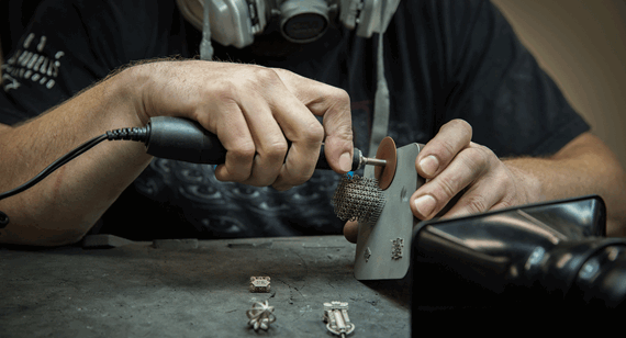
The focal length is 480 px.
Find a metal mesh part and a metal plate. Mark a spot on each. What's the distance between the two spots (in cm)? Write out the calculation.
Metal mesh part: pixel (358, 199), depth ~ 35.2 cm
Metal plate: pixel (390, 224), depth ~ 34.7 cm
Offset in the image plane ~ 2.9 cm
Depth offset = 35.2 - 34.7 = 0.5 cm
Straight-line distance = sqrt(offset in the image plane**2 + depth offset**2) = sqrt(2.9**2 + 0.5**2) = 2.9 cm
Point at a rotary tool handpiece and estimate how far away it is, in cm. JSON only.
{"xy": [205, 143], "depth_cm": 33.2}
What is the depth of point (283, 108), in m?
0.34
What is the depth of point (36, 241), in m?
0.45
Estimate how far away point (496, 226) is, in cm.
22.9
